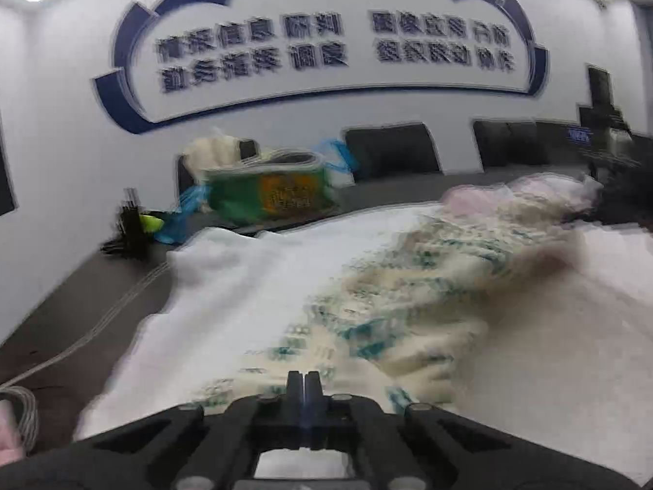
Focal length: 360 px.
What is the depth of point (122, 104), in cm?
234.6
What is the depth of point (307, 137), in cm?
265.0
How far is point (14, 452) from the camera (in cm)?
24.0
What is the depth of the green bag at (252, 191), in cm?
86.3
